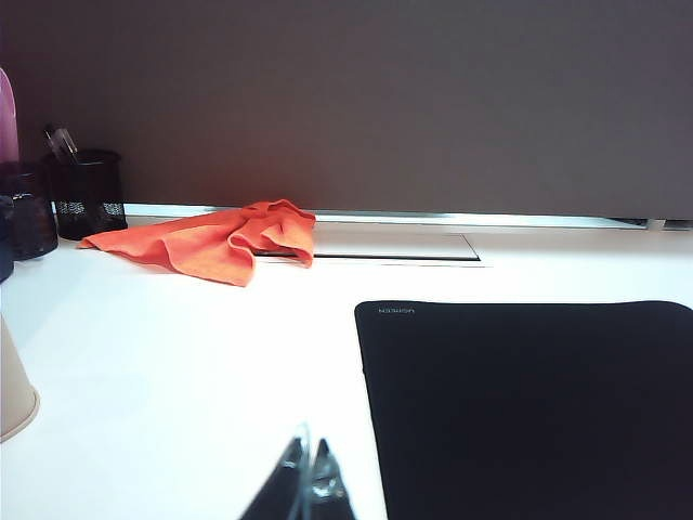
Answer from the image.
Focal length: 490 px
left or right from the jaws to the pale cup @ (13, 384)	Left.
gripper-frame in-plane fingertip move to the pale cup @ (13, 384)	Left by 8.6 inches / down by 5.9 inches.
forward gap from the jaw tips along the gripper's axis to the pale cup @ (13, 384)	7.1 inches.
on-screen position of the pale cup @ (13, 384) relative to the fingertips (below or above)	Above.
